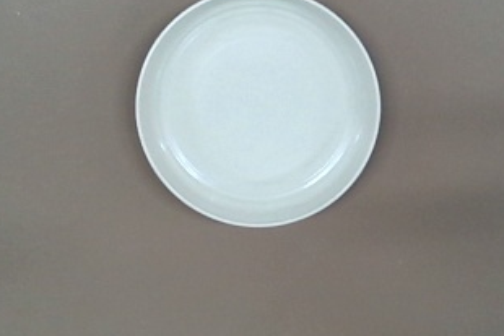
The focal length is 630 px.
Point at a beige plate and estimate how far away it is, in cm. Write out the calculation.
Position in the image: (257, 107)
Opposite edges: (135, 107), (381, 107)
Size in pixels = 381 − 135 = 246 px
Real size ≈ 19.9 cm
Depth = focal length × real size / size in pixels = 630 × 19.9 / 246 = 51.0 cm
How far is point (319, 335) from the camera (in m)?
0.583
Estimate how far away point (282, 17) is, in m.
0.508
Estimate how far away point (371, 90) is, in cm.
50.9
